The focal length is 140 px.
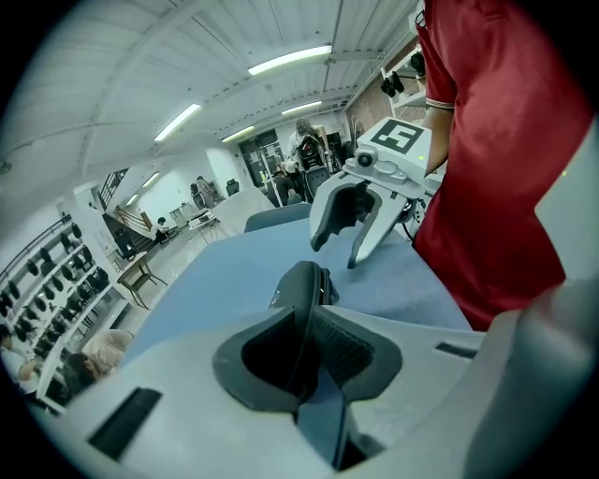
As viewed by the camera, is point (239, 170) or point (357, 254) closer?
point (357, 254)

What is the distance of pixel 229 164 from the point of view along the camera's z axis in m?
4.468

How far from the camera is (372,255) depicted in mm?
234

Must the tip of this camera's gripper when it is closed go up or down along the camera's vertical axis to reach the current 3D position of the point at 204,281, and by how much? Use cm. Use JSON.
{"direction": "down", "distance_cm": 5.5}

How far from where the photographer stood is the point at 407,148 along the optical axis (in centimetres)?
12.1

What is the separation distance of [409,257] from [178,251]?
4.572m

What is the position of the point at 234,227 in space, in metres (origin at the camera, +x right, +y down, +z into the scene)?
(-0.358, -0.056, 0.717)

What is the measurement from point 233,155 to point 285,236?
582.4 centimetres

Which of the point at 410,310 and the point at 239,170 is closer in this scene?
the point at 410,310

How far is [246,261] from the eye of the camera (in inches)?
13.09

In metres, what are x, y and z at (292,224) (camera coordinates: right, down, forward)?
(-0.027, -0.041, 0.439)

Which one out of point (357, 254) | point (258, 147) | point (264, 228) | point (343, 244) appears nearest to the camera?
point (357, 254)

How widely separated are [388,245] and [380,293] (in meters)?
0.110

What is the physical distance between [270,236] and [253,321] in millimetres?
352

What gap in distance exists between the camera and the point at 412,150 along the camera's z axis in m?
0.118

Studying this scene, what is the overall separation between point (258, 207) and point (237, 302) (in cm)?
79.5

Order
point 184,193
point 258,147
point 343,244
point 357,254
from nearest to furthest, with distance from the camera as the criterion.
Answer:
point 357,254
point 343,244
point 184,193
point 258,147

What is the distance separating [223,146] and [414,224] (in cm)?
581.4

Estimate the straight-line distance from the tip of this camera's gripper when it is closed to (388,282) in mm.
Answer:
138

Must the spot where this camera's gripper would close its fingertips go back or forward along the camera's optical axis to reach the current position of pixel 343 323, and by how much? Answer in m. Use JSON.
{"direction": "back", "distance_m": 0.040}

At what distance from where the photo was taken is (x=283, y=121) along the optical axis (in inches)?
162.51

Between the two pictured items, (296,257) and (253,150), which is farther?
(253,150)

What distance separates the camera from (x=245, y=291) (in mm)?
245

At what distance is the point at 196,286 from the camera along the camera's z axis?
0.965 feet

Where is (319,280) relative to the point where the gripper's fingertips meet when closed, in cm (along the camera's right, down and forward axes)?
(1.0, -1.3, 2.3)

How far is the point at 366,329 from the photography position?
0.199ft

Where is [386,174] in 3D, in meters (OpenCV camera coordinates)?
(0.100, -0.075, 0.143)
